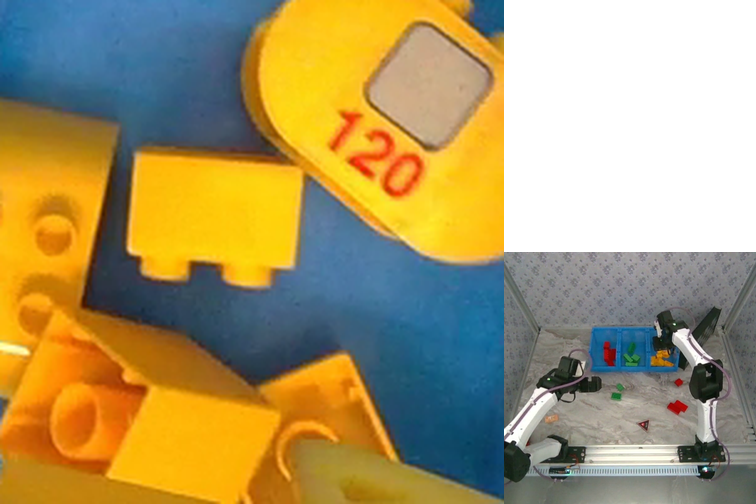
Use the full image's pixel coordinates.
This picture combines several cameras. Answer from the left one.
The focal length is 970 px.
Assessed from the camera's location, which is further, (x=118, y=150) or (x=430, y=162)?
(x=118, y=150)

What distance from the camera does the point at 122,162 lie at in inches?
8.18

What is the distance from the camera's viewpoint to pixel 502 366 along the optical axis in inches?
8.69

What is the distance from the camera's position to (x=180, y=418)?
177 mm

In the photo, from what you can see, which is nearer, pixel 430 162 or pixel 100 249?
pixel 430 162

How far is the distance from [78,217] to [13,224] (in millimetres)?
13

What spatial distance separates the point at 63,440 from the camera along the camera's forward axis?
7.19 inches

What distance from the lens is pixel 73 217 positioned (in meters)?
0.189

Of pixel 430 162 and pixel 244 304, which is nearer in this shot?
pixel 430 162

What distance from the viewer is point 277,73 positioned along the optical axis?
178 millimetres

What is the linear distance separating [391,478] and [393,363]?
0.450 ft

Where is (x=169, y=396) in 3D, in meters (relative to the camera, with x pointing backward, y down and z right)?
(-0.172, 0.025, -0.015)

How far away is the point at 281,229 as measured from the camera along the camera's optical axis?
18.4 centimetres

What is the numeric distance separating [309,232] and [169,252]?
1.69 inches

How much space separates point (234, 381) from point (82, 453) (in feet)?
0.110

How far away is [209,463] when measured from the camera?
18.7 centimetres

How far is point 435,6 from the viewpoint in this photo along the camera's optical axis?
18.1 cm

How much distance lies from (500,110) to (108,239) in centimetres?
8.3

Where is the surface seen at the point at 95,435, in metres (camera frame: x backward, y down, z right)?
(-0.181, 0.034, -0.029)

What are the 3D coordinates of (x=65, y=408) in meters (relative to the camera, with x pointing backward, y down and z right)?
(-0.184, 0.029, -0.035)

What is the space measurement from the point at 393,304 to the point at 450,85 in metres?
0.056
